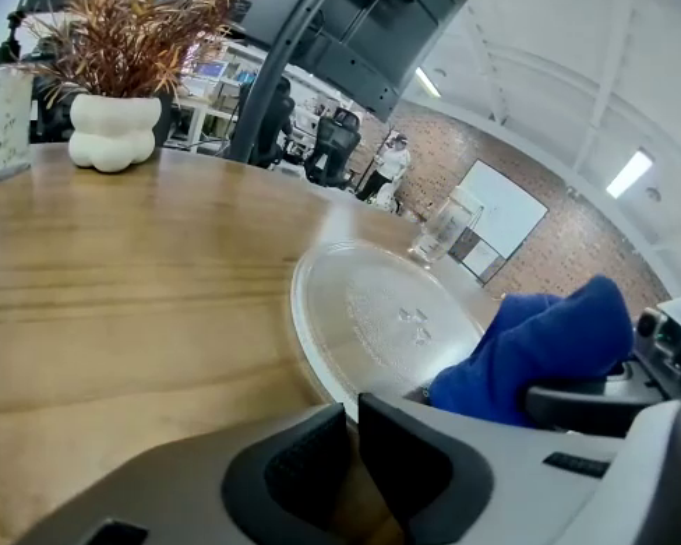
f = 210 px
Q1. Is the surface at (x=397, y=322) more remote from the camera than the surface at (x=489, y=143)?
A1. No.

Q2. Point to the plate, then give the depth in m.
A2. (x=391, y=313), 0.19 m

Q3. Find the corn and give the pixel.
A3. I can't find the corn in this picture.

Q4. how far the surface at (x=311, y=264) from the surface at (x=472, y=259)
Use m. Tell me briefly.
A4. Straight line: 3.58 m.

